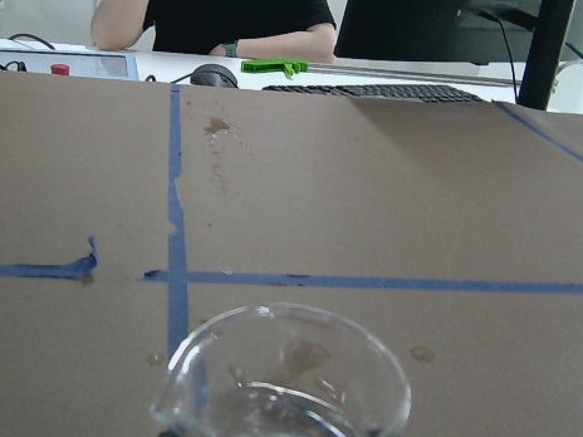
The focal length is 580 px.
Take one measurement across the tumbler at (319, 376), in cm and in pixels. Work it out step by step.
Real span ≈ 10.2 cm
Opposite edges: (167, 376), (406, 376)
Apparent span = 406 - 167 = 239 px
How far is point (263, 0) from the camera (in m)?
1.39
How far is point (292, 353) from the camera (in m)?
0.23
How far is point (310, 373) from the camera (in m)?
0.23
